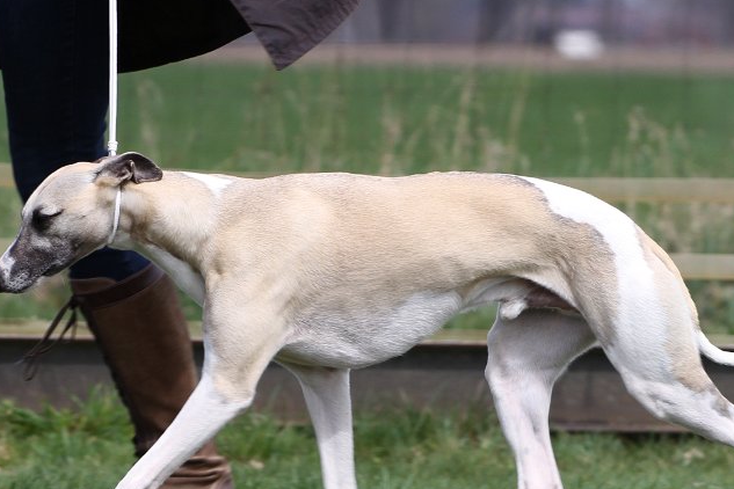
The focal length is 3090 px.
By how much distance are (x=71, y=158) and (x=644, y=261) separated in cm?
165

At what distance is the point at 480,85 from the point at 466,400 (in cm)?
788

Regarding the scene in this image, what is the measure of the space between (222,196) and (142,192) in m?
0.21

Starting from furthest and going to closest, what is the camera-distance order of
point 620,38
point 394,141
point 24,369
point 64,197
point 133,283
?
point 620,38 → point 394,141 → point 24,369 → point 133,283 → point 64,197

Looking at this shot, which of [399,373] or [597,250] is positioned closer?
[597,250]

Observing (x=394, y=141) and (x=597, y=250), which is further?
(x=394, y=141)

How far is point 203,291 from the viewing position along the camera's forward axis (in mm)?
7255

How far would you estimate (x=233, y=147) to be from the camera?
16.8 m

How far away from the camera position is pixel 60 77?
765 centimetres

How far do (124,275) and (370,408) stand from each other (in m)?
2.80

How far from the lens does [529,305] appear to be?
24.0 ft

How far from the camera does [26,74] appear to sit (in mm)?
7604

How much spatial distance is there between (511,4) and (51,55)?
46.2 ft

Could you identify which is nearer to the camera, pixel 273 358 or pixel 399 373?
pixel 273 358

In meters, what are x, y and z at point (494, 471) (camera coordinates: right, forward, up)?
(0.42, 10.28, -0.75)

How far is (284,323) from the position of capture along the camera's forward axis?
7035 millimetres

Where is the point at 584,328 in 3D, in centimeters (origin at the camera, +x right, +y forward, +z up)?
(54, 769, -21)

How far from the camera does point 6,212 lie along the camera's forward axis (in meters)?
15.7

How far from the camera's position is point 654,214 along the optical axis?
531 inches

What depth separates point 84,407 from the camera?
11.0 m

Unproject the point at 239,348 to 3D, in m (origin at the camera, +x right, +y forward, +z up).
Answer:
(-0.29, 6.96, -0.23)

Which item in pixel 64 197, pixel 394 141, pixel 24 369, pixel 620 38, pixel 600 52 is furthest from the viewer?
pixel 600 52

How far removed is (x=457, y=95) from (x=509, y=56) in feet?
15.5
